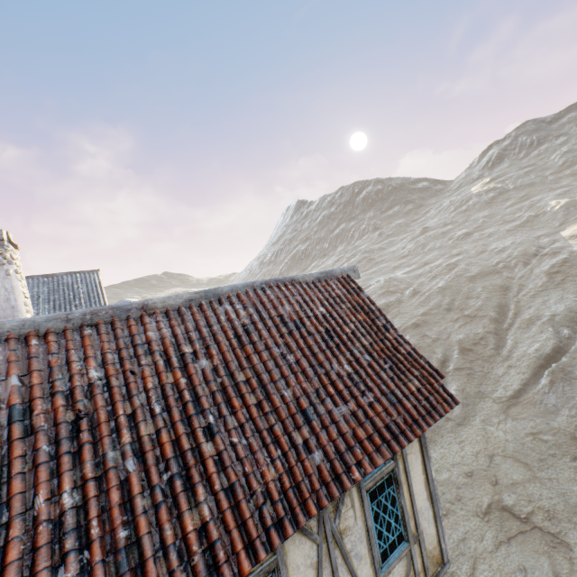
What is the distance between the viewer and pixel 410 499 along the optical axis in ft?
17.0

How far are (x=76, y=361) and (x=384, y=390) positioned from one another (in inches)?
195

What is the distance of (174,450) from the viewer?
3635mm

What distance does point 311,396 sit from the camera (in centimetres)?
475

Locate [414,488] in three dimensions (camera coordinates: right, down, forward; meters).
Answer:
(2.31, 3.67, 5.30)

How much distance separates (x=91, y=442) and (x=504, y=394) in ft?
87.2

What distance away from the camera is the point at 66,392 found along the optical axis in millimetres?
3721

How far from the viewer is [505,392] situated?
2162 cm

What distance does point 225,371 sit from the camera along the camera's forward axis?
4629 millimetres

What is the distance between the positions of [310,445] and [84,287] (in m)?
14.7

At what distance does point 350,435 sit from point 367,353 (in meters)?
1.85

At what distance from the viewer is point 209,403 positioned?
13.8 feet

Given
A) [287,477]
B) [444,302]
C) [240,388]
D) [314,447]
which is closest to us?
[287,477]

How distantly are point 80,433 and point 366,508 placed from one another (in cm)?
423

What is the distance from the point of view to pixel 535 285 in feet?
99.0

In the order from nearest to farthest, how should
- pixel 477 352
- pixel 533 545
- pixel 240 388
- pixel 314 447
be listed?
pixel 314 447 → pixel 240 388 → pixel 533 545 → pixel 477 352

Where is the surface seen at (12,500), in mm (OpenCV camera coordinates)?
(-2752, 2114, 2873)

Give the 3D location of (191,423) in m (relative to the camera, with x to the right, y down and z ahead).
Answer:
(-1.31, 1.82, 3.90)

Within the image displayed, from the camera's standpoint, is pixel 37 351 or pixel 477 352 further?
pixel 477 352

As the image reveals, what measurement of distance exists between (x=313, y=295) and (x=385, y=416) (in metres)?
2.92

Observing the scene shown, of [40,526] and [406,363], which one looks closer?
[40,526]

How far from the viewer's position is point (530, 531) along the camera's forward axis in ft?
46.2

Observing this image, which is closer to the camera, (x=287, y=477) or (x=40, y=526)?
(x=40, y=526)
